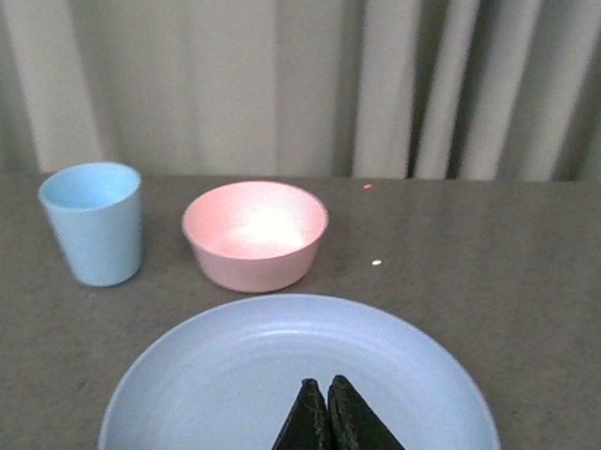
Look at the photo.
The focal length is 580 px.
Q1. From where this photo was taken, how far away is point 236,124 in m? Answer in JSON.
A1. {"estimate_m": 0.611}

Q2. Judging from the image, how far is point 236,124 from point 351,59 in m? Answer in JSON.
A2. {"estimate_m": 0.135}

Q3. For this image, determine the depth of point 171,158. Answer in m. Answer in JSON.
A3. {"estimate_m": 0.663}

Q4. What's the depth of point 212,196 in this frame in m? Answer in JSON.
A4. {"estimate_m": 0.531}

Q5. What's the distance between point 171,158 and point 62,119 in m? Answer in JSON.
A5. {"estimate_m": 0.123}

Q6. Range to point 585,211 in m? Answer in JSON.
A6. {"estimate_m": 0.617}

